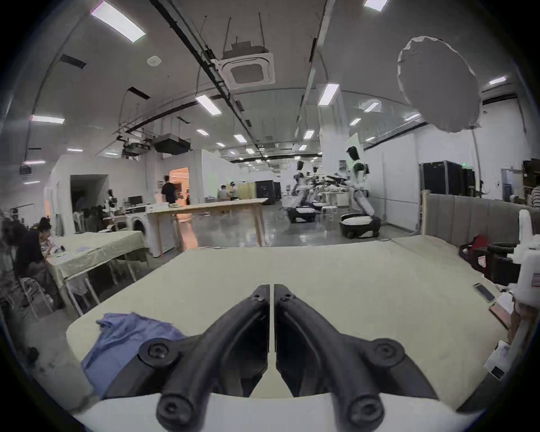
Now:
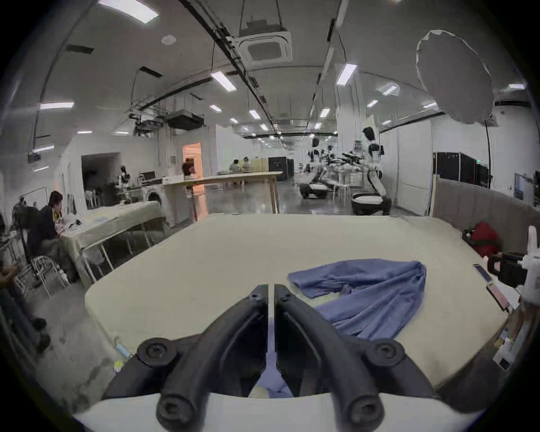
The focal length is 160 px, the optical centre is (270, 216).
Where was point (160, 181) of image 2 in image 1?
[144, 209]
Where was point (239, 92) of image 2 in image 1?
[224, 115]
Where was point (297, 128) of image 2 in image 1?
[282, 151]
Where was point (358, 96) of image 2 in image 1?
[340, 115]
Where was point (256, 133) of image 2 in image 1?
[243, 157]
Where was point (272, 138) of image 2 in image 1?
[259, 161]
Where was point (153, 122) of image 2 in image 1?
[140, 145]
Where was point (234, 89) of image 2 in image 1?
[219, 112]
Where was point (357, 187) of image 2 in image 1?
[344, 207]
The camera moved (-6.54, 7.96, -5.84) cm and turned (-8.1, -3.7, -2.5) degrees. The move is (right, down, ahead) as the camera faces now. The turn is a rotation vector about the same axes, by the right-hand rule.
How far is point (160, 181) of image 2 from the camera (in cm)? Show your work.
Match in image 1: (144, 209)
Lens distortion: too large to triangulate
Estimated depth ≈ 208.1 cm
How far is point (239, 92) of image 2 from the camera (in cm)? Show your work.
Match in image 1: (224, 115)
Lens distortion: too large to triangulate
Estimated depth ≈ 578.9 cm
